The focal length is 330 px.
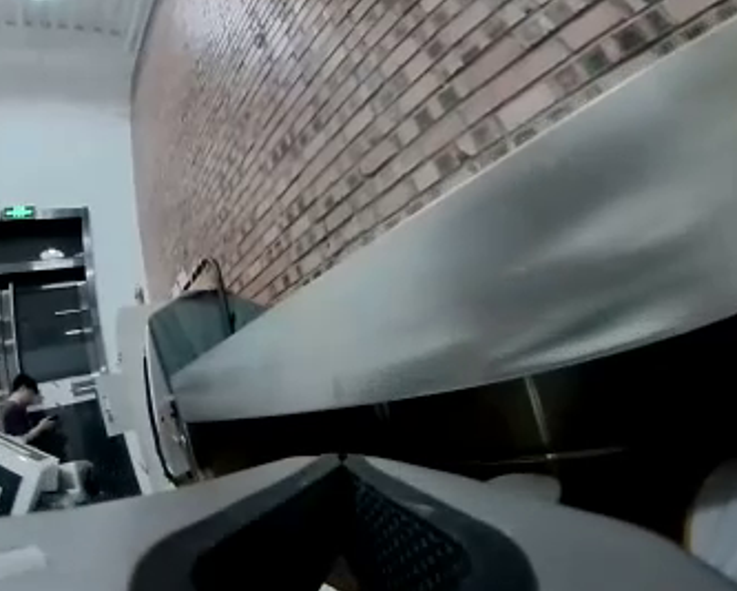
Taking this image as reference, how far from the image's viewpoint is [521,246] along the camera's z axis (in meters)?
0.115

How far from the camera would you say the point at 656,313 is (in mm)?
86

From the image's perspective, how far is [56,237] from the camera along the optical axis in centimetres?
263.2

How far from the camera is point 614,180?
0.090 metres

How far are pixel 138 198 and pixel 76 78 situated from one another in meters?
2.056

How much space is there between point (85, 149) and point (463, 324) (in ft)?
15.121

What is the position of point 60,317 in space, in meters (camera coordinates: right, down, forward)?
(-3.021, 0.225, 2.544)

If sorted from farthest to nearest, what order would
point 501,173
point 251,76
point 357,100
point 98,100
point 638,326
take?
point 98,100, point 251,76, point 357,100, point 501,173, point 638,326

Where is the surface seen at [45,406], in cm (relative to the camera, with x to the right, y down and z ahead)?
(-295.1, 103.4, 221.3)

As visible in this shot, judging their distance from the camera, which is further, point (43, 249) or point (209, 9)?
point (43, 249)

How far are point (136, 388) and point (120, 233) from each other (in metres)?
1.983

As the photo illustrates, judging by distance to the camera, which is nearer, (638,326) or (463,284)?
(638,326)

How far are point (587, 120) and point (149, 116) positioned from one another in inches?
145.35

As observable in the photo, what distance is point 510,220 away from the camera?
0.383 feet

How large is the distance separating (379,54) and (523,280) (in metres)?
0.884

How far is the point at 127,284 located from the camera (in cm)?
297.8

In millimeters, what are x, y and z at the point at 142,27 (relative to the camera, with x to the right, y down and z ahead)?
(-2691, -3269, 2871)

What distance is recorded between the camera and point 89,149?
2.940 metres

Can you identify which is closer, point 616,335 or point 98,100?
point 616,335

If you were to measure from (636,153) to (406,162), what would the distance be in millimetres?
714

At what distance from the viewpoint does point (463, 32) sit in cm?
59.1

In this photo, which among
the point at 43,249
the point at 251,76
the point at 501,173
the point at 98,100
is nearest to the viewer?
the point at 501,173

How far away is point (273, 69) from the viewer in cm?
107.9
